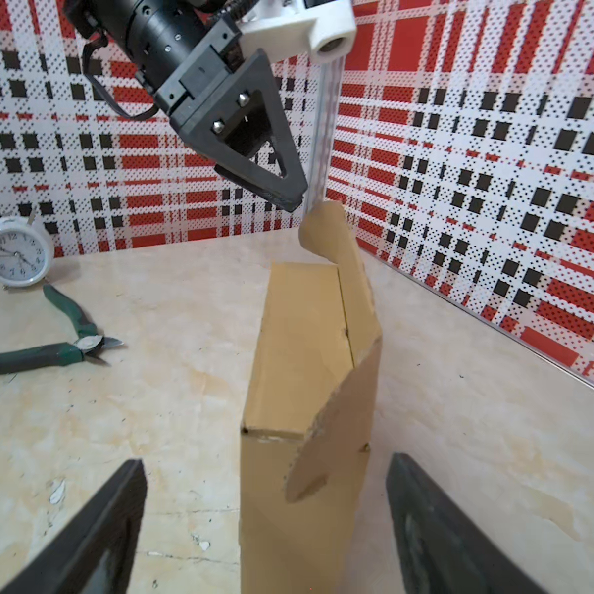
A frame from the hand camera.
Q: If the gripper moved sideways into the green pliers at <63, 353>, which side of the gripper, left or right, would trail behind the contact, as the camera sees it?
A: right
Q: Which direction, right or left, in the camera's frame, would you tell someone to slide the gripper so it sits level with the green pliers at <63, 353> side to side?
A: left
